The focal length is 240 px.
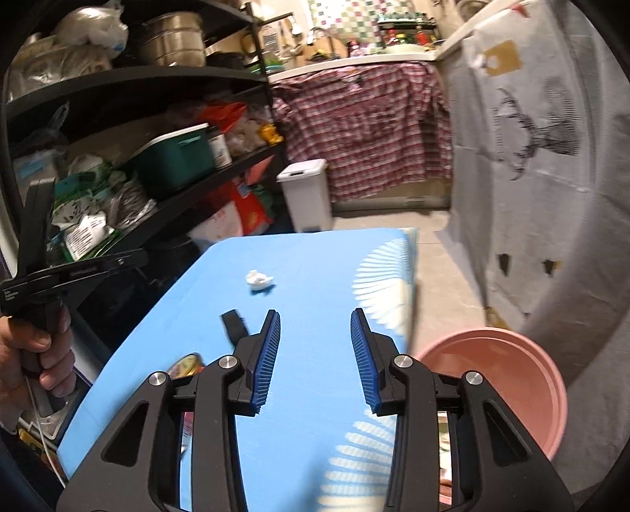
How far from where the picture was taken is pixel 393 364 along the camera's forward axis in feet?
0.24

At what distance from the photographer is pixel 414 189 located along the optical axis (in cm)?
114.2

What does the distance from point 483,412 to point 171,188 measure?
2.268 ft

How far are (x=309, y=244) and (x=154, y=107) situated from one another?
80.6 cm

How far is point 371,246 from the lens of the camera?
447 millimetres

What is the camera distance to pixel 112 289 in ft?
1.52

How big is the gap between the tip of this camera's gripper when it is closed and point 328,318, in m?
0.20

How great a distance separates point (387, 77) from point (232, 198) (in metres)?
0.86

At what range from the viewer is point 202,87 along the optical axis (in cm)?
65.4

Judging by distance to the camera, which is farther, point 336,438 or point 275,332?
point 336,438

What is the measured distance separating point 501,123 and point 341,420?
21.71 inches

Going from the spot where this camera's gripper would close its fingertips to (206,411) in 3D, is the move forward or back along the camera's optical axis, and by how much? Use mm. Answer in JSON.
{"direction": "back", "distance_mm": 75}

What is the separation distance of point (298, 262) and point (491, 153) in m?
0.50

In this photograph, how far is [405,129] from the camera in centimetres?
93.4

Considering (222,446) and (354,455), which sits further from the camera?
(354,455)

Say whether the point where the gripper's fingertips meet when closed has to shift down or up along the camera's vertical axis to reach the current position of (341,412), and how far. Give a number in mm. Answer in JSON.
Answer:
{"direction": "down", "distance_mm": 118}

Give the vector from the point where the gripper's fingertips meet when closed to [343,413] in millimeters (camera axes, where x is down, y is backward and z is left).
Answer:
(118, -75, -28)

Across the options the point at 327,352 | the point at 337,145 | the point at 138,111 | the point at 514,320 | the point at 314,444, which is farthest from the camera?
the point at 337,145

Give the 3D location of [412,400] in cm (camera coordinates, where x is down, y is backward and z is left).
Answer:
(4.0, -5.6, -2.8)

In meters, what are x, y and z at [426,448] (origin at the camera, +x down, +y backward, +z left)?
(0.046, -0.040, -0.027)

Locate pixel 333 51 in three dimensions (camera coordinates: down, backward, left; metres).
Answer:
(-1.285, -1.095, -0.118)

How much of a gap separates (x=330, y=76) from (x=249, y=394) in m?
1.18

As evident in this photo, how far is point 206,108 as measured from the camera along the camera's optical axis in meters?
0.69

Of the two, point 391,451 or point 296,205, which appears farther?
point 296,205

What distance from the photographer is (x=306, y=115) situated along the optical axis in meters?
1.00

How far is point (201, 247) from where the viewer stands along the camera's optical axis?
67.4 centimetres

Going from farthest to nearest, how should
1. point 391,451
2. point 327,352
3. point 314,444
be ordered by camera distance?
point 327,352 → point 314,444 → point 391,451
